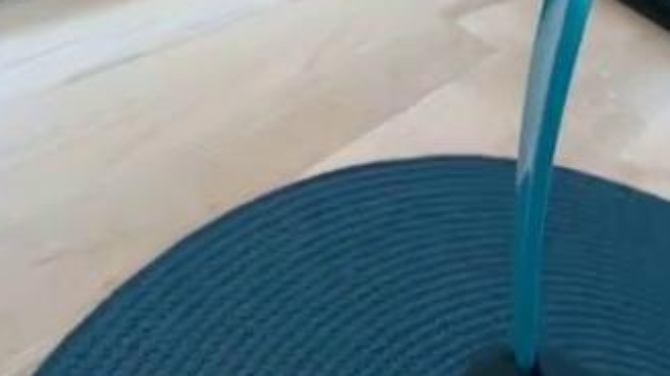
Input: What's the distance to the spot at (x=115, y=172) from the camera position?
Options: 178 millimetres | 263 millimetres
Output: 263 millimetres
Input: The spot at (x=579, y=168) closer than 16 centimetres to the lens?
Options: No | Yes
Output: No
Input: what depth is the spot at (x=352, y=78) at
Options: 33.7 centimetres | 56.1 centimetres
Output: 33.7 centimetres
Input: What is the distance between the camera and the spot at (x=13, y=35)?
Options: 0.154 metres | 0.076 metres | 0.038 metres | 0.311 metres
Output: 0.311 metres
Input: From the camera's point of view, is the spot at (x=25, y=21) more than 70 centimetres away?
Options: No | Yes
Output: No
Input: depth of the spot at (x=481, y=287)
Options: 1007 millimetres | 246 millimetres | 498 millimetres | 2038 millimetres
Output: 246 millimetres
